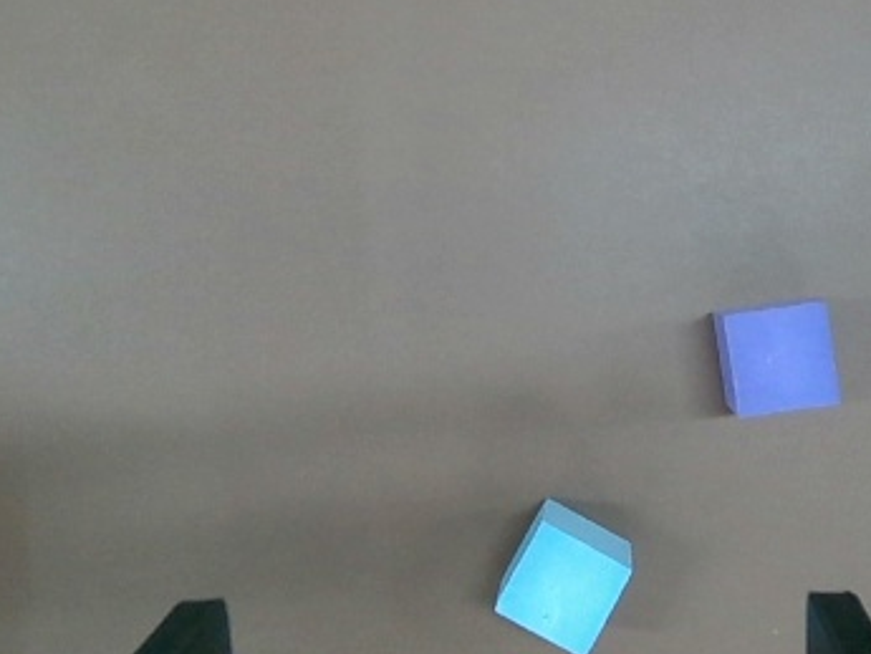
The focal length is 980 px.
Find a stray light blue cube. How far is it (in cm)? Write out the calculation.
Location: (569, 574)
Endpoints: (518, 553), (614, 605)
Size in the image = √((614 − 518)² + (605 − 553)²) = 109 px
True size ≈ 6.2 cm
Depth = focal length × true size ÷ size in the image = 980 × 6.2 ÷ 109 = 55.7 cm
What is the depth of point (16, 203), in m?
0.624
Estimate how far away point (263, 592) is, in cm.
61.9
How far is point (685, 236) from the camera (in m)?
0.617
